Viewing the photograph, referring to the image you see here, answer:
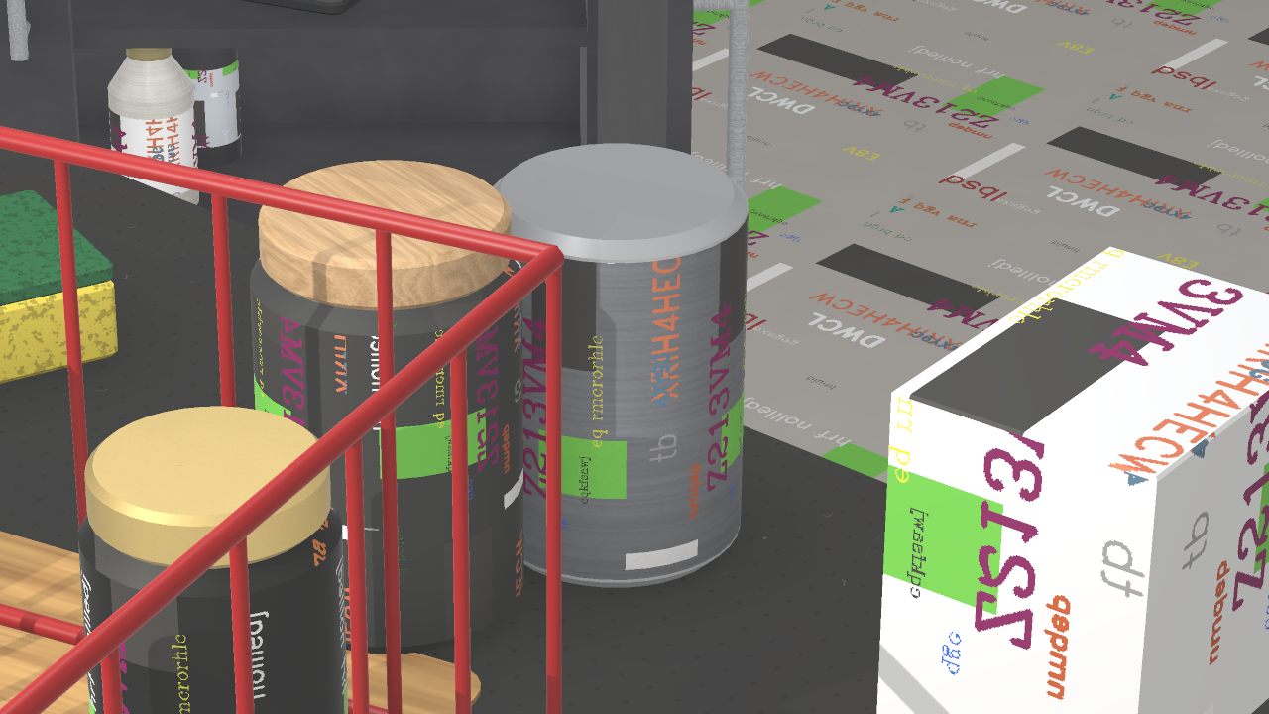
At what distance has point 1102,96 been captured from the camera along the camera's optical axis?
3135 mm

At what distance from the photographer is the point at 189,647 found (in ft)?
2.92

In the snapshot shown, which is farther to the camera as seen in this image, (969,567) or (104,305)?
(104,305)

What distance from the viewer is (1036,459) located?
80.5 cm

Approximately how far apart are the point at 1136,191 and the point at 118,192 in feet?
5.79

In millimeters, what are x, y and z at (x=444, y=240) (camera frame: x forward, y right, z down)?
(908, -47, -29)

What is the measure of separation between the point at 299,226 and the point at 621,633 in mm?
151

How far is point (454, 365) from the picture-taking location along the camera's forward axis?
860mm

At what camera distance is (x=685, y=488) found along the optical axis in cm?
104.6

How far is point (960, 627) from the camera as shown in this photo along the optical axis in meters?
0.84

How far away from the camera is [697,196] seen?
3.393ft

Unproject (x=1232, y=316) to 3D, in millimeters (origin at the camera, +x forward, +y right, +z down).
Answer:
(856, 139, -9)

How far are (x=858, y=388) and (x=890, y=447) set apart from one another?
182.6 cm

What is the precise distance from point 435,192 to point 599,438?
3.37 inches

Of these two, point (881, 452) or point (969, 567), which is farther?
point (881, 452)

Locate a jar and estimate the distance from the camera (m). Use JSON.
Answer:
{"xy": [340, 370], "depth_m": 0.977}

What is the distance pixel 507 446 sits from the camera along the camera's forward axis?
100.9cm

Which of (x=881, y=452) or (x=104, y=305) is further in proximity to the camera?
(x=881, y=452)
